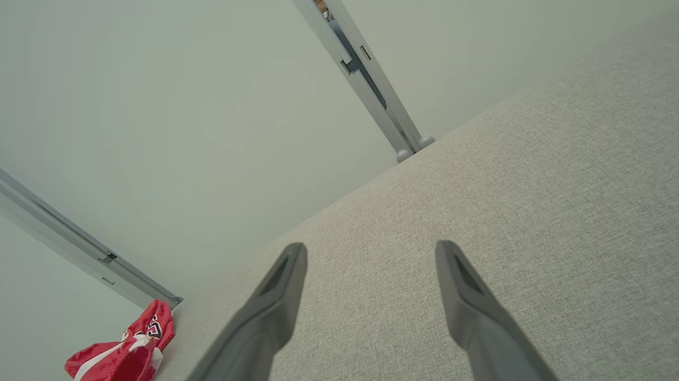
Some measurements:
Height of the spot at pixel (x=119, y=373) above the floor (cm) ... 3.4
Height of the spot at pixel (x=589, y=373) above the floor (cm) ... 0.0
